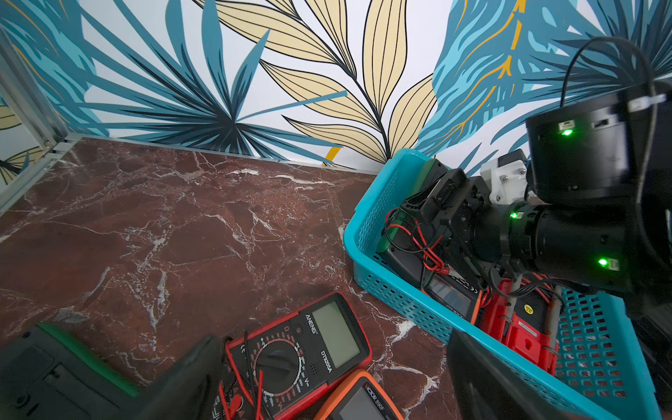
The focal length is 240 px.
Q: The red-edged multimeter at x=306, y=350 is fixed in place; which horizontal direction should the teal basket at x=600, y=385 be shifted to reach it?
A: Left
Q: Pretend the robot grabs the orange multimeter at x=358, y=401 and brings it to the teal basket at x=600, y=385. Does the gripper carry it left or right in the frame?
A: Right
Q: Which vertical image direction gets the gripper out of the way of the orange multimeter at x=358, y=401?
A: Up
